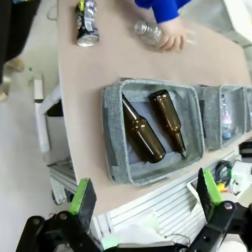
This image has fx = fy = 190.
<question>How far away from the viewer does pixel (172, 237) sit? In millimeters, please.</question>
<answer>It's about 718 mm away.</answer>
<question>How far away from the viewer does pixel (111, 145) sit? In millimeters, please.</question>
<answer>It's about 410 mm away.</answer>
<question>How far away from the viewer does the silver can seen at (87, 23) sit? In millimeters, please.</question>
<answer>It's about 382 mm away.</answer>
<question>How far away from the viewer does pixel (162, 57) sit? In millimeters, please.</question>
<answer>It's about 572 mm away.</answer>
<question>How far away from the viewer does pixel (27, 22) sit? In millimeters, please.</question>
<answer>It's about 406 mm away.</answer>
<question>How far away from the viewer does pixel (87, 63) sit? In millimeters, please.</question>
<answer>It's about 426 mm away.</answer>
